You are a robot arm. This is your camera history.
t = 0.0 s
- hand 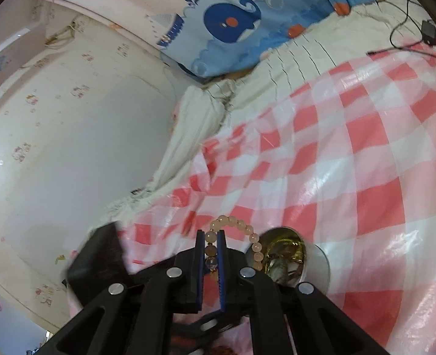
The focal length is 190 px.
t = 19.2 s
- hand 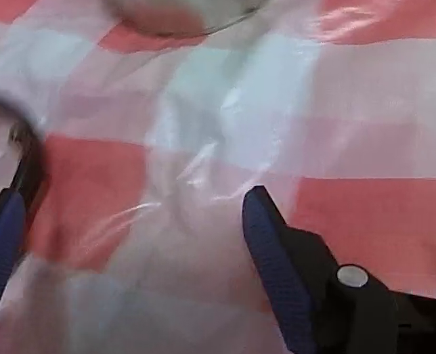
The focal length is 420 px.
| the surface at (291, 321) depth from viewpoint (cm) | 9 |
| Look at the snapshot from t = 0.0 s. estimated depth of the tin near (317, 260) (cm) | 14 |
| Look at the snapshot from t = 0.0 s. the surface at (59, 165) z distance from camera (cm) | 71 |
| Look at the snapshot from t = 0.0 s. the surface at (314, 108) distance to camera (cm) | 31 |
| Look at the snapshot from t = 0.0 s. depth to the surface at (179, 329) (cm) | 10 |
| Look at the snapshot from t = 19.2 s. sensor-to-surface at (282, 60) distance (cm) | 16 |
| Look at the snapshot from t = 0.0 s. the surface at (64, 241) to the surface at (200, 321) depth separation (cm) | 53 |
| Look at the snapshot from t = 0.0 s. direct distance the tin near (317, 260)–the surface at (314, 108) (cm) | 29 |
